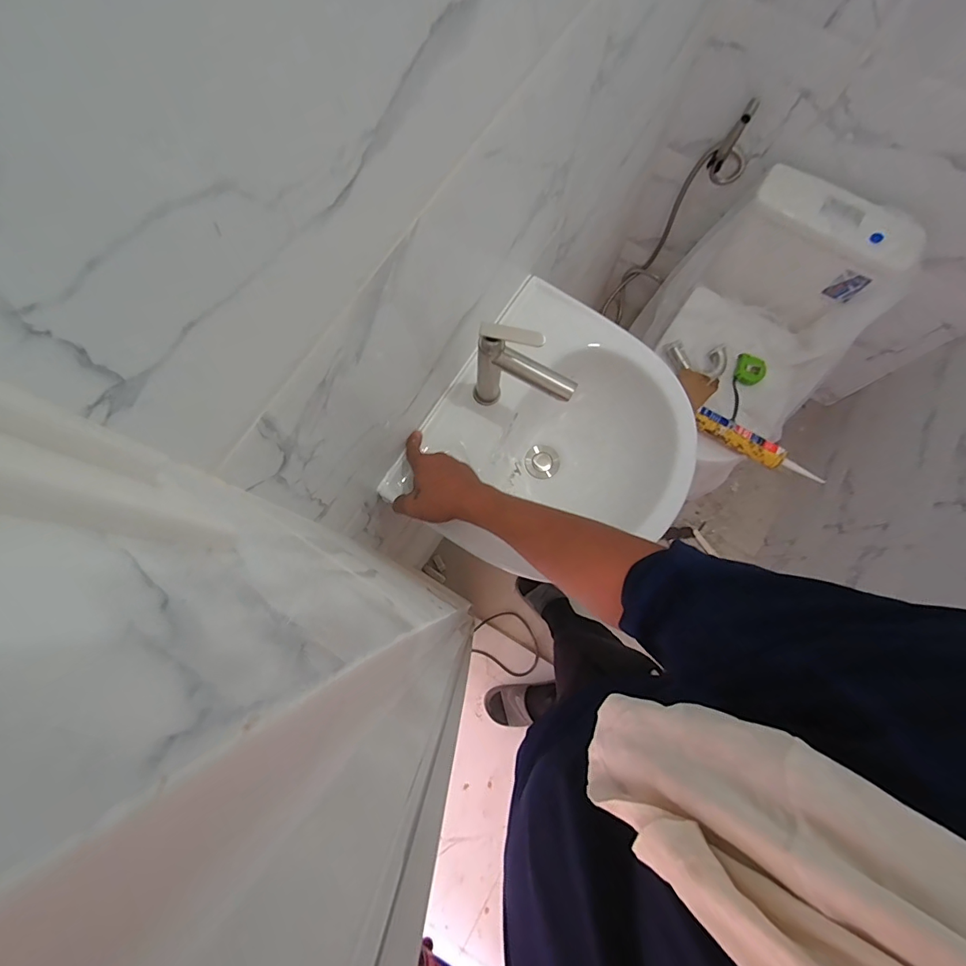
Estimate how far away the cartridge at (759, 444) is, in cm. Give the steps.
Edge pixels: (695, 416), (823, 482)
Physical size ≈ 32.4 cm
Size in the image = √((823 − 695)² + (482 − 416)²) = 144 px
Focal length ≈ 460 px
Distance = focal length × physical size / size in the image = 460 × 32.4 / 144 = 103.5 cm
